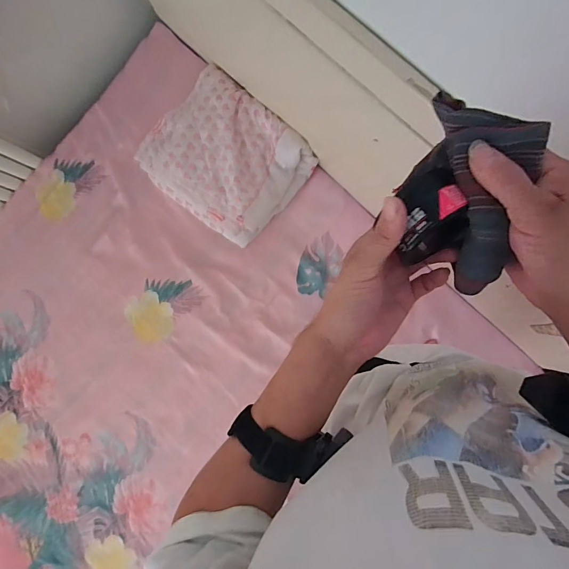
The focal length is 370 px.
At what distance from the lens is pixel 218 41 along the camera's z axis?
119.1 cm

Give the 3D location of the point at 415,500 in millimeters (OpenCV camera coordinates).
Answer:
(69, 113, 191)

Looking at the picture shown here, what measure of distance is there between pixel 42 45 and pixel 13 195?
598 millimetres

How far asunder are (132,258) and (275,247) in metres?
0.526

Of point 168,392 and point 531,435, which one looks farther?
point 168,392

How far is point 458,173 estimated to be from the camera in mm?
252

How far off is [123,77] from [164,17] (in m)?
0.262

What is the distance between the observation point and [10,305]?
139.6cm

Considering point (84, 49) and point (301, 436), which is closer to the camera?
point (301, 436)

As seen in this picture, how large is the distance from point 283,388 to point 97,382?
1.282 meters

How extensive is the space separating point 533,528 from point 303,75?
1021 mm

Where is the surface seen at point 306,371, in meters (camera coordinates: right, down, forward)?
(0.018, 0.070, 0.295)

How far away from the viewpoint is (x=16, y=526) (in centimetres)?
136.6

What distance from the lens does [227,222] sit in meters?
1.235

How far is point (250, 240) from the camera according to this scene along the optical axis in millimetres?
1276

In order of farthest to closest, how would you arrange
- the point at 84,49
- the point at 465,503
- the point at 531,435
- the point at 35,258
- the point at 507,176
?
the point at 35,258 > the point at 84,49 > the point at 531,435 > the point at 507,176 > the point at 465,503

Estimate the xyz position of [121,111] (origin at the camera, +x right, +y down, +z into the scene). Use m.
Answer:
(-0.641, -0.683, 1.441)

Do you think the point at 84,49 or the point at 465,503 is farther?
the point at 84,49

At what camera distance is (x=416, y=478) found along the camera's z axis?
0.671ft

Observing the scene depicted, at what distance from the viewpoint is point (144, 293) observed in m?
1.340

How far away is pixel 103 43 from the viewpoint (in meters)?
1.285

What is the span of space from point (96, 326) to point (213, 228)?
568 millimetres

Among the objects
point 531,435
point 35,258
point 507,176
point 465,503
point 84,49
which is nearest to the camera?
point 465,503
